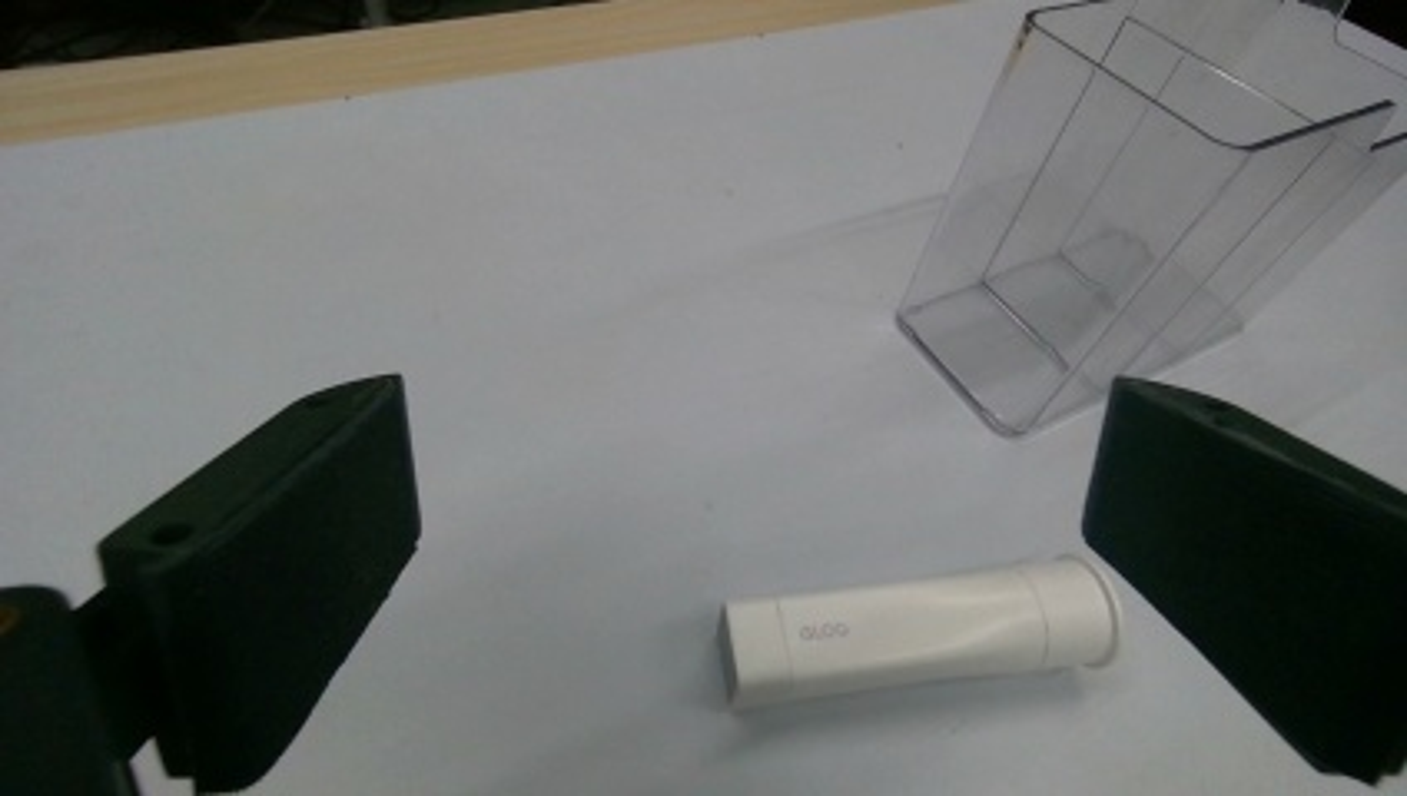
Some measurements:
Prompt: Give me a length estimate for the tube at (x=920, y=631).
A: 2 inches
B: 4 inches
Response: B

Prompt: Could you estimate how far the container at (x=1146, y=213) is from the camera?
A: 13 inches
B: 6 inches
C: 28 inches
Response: B

